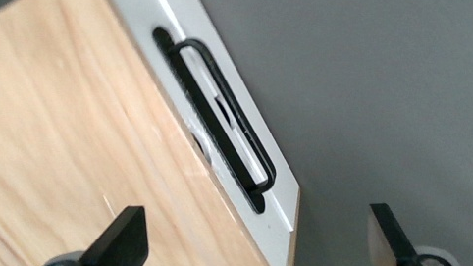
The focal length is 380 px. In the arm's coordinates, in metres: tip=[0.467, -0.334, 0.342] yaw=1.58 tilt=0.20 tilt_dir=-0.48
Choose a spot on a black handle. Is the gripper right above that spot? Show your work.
Black handle: at (172, 51)
Spot straight below the gripper: (298, 64)
Offset right in the picture ≈ -0.105 m
Offset up in the picture ≈ 0.046 m
Picture right, in the arm's axes = (cos(yaw), sin(yaw)) = (cos(1.58), sin(1.58)) = (-0.009, 1.000)
Picture up, in the arm's axes = (-sin(yaw), cos(yaw)) = (-1.000, -0.009)
Move = offset right × picture right + offset up × picture up = -0.105 × (-0.009, 1.000) + 0.046 × (-1.000, -0.009) = (-0.045, -0.105) m
Target = tip + move = (0.467, -0.334) + (-0.045, -0.105) = (0.422, -0.439) m
Length of the move = √((-0.045)² + (-0.105)²) = 0.114 m
Lined up (within 0.02 m)? 0.114 ≥ 0.02, so no
